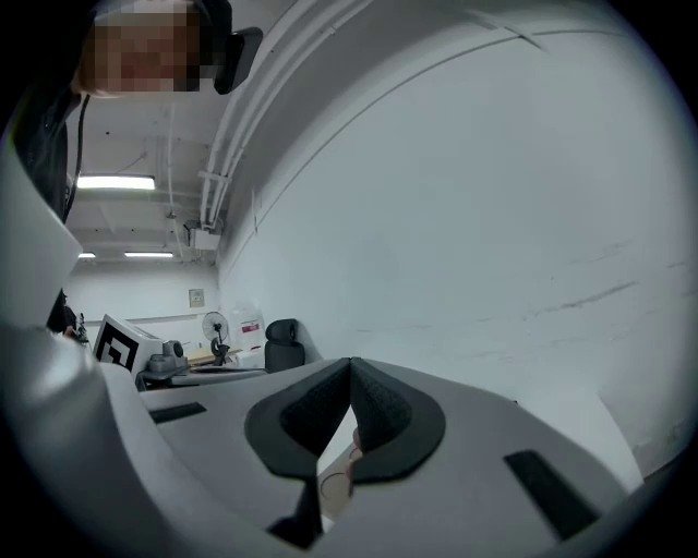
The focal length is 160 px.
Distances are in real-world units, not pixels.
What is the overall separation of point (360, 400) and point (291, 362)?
103.6 centimetres

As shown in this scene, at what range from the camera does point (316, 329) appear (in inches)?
36.68

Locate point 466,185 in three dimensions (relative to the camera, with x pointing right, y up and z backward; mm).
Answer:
(371, 290, -431)

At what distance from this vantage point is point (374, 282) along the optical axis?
672 mm

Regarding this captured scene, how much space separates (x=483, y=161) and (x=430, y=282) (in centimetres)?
44.9

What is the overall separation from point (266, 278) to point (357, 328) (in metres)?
1.088

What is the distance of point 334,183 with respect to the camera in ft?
2.716

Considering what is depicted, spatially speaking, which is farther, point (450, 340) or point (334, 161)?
point (334, 161)

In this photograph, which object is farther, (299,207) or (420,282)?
(299,207)

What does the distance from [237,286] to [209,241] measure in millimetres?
1630

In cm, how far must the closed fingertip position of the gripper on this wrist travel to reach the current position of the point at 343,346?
75.2

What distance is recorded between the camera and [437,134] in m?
0.467

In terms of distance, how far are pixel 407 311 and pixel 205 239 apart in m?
3.948

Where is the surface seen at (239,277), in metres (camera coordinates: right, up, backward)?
(-1.658, -0.033, -2.157)

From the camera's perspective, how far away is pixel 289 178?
3.818ft

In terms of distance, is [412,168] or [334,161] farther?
[334,161]

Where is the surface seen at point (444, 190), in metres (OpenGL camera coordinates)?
(0.315, 0.289, -0.480)

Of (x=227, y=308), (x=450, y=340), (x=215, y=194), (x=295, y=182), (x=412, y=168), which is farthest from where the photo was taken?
(x=227, y=308)

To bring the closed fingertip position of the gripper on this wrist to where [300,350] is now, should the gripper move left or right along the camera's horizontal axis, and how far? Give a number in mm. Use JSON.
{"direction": "left", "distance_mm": 298}

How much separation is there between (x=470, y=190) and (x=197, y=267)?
5856mm

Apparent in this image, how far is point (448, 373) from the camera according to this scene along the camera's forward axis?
46.7cm

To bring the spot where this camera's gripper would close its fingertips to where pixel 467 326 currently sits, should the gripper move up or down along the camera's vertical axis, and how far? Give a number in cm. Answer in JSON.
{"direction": "down", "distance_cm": 10.8}

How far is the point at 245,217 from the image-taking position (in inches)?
76.49

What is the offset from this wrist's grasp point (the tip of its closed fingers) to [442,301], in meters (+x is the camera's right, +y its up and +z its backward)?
(0.305, -0.033, -0.391)

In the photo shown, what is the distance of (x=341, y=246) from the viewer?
2.607ft

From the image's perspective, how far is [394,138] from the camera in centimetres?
58.7

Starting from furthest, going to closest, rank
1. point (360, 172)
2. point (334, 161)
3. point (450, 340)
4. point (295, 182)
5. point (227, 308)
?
point (227, 308) → point (295, 182) → point (334, 161) → point (360, 172) → point (450, 340)
